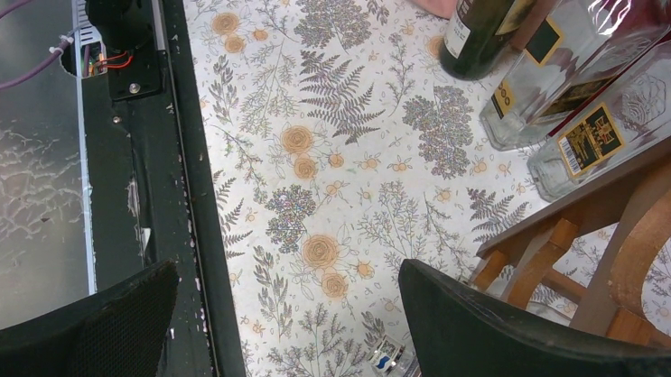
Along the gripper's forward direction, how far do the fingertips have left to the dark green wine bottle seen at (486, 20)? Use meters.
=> 0.35
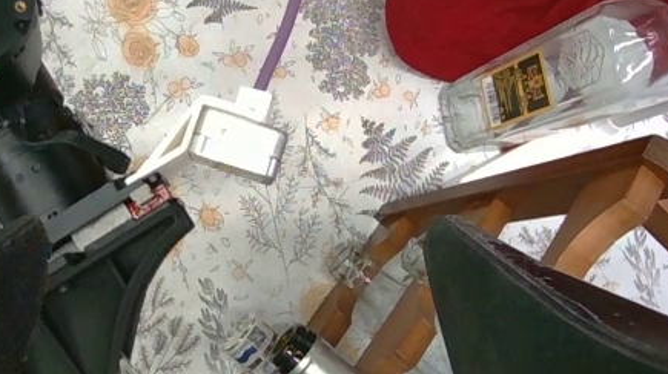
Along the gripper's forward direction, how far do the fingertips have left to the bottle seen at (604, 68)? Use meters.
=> 0.23
